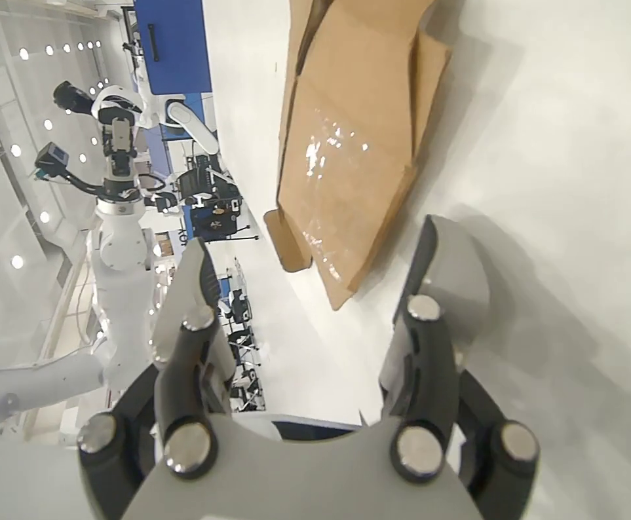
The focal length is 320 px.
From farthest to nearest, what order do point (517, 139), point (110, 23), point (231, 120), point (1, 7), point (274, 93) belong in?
point (110, 23) → point (1, 7) → point (231, 120) → point (274, 93) → point (517, 139)

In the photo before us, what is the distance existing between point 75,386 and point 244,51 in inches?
26.72

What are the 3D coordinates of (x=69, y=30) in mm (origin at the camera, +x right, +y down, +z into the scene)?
(-4776, -4460, 5283)

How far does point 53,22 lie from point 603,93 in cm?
837.0

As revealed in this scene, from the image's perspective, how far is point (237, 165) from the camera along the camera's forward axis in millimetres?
481

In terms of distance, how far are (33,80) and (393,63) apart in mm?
7728

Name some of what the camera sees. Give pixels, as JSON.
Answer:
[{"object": "carton", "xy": [358, 121]}]

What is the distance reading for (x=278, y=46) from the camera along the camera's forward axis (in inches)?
9.26

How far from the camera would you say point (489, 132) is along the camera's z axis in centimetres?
9.5

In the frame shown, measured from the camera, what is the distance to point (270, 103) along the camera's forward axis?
279 mm

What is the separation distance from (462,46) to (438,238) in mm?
61

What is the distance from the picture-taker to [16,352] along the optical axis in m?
4.316

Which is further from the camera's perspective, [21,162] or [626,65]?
[21,162]

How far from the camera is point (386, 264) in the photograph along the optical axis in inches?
6.31

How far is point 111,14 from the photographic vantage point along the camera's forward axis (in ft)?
16.678

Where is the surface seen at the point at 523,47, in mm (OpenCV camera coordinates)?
(56, -57, 80)

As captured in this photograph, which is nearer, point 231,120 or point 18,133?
point 231,120

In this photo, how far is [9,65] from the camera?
4.399 meters
